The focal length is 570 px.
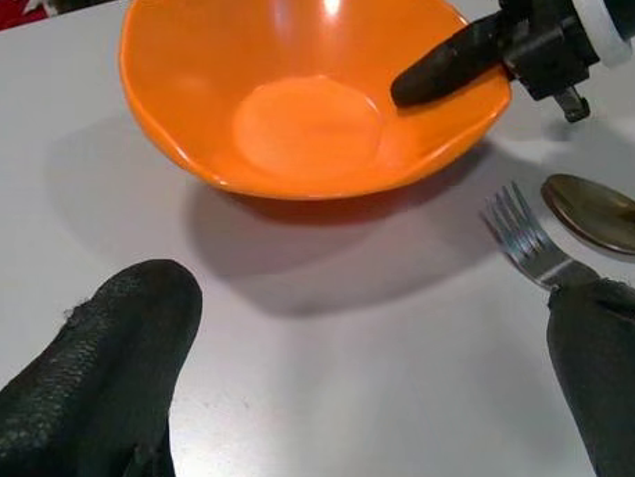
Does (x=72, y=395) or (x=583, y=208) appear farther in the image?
(x=583, y=208)

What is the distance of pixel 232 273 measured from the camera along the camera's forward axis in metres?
0.28

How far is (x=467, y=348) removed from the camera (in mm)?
239

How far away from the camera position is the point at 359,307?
0.854 ft

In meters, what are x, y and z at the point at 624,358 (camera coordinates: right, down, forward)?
(0.043, 0.017, 0.077)

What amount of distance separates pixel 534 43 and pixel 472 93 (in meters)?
0.04

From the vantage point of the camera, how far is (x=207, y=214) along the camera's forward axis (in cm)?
31.1

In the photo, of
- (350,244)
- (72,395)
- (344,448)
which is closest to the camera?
(72,395)

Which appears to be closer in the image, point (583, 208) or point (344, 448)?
point (344, 448)

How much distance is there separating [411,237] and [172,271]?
21.4 centimetres

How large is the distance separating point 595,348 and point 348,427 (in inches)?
5.77

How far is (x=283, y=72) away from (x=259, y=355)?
0.21 m

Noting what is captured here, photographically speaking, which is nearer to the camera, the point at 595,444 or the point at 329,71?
the point at 595,444

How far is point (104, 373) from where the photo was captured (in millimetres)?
66

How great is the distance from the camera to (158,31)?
12.63 inches

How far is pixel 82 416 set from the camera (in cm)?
6.2

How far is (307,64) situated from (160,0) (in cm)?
10.2

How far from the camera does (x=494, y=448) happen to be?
0.20m

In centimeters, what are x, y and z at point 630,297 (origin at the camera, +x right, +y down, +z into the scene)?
(4.4, 0.8, 7.8)

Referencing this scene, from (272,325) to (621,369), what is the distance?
18.9 centimetres

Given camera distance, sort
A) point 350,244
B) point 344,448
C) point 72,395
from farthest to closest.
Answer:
1. point 350,244
2. point 344,448
3. point 72,395

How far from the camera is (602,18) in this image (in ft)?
0.79

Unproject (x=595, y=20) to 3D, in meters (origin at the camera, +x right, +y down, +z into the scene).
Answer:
(0.119, -0.094, 0.241)
